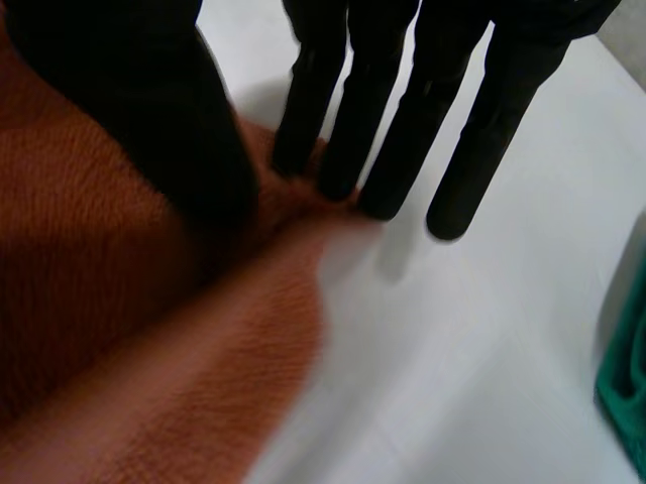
Q: Next, the distance between the point at column 565, row 149 and the point at column 365, row 349. Give it in centimetres.
A: around 24.3 centimeters
Q: Tell me the distance from the viewpoint to the point at column 360, row 143. Give it in centimetres.
A: around 13.7 centimeters
Q: what is distance between the point at column 70, row 200 and the point at column 600, row 162
Give it in centimetres.
A: around 35.3 centimeters
Q: What's the depth to the point at column 70, row 200? Give it in centimetres.
A: around 10.8 centimeters
